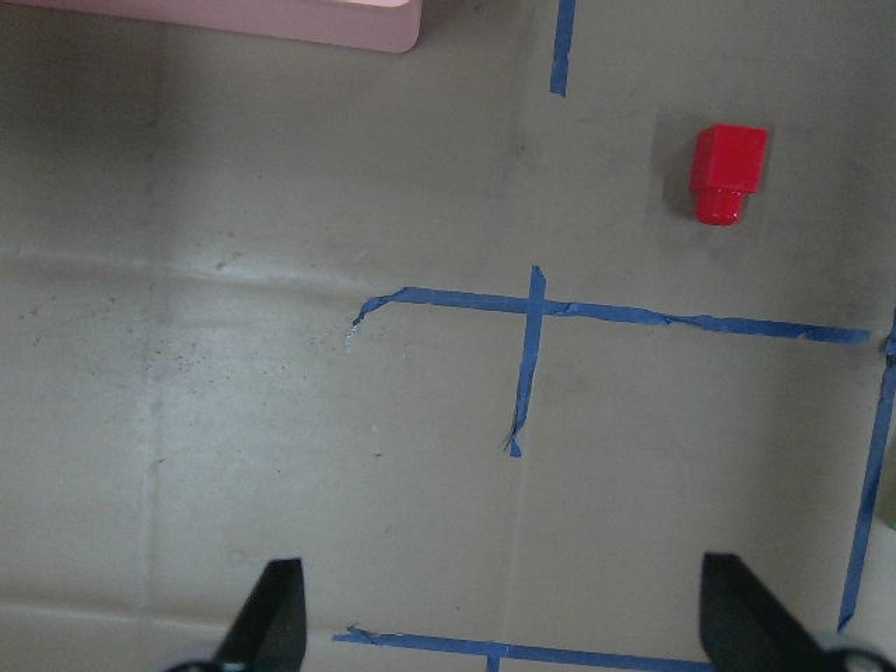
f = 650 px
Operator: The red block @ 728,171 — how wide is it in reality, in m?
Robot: Around 0.042 metres across.
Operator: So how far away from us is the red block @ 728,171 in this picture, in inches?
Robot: Estimated at 15.1 inches.
